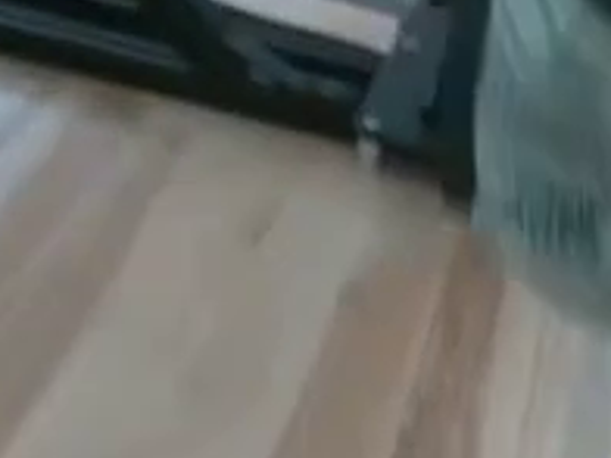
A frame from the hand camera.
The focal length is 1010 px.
distant one of pixel x=335, y=440, pixel x=269, y=45: Pixel x=269, y=45.
pixel x=596, y=45 depth estimate: 12 cm.
point-to-point distance pixel x=266, y=172–pixel x=596, y=45: 43 cm.
closer to camera (pixel x=294, y=391 vs pixel x=266, y=172): Pixel x=294, y=391.
pixel x=462, y=313 camera distance: 46 cm.
distance pixel x=462, y=313 to pixel x=294, y=391: 9 cm.
pixel x=88, y=132 observed depth: 55 cm.
pixel x=269, y=45–pixel x=88, y=132 distance: 11 cm.
